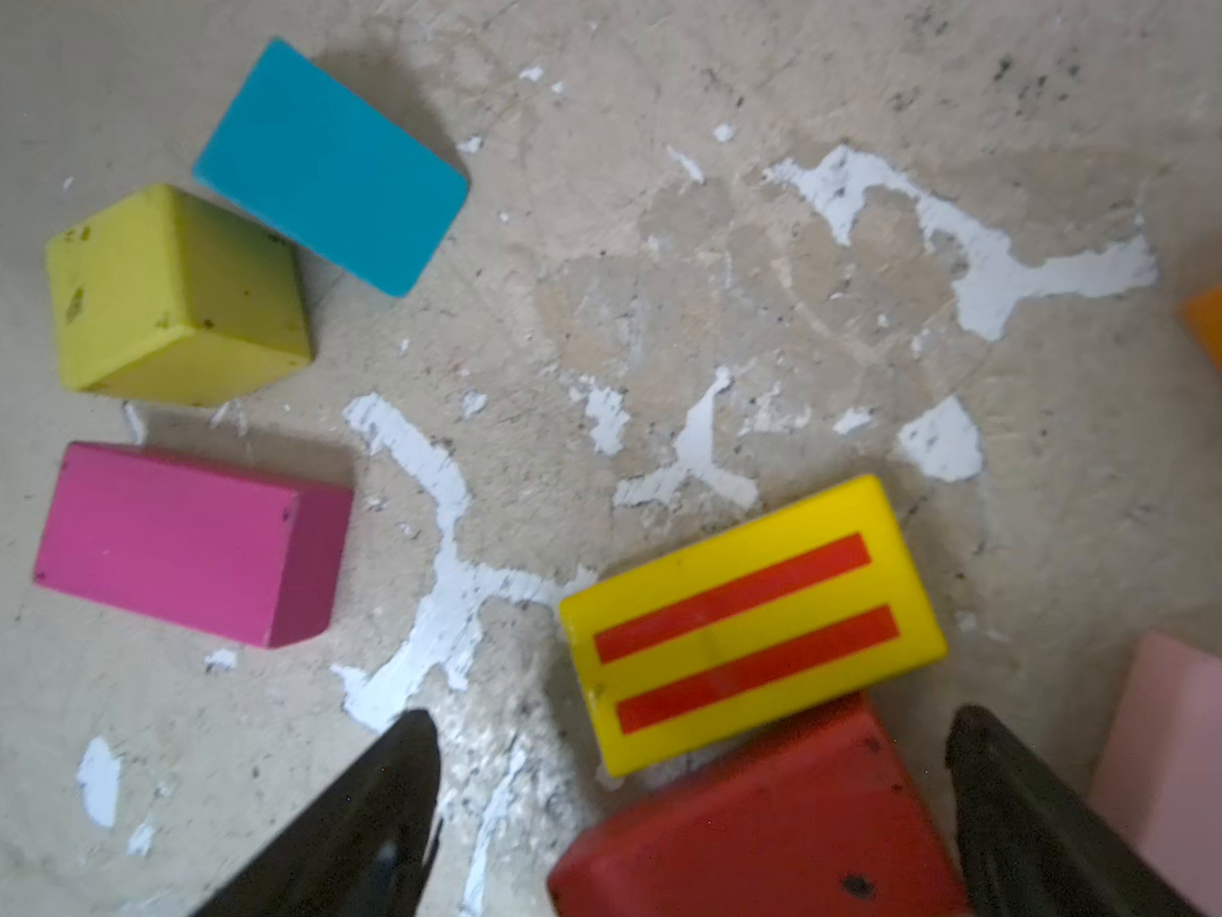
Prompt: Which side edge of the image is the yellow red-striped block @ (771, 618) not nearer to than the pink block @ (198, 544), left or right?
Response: left

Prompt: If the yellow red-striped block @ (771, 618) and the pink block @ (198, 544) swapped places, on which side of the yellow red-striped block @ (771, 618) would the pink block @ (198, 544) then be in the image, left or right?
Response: right

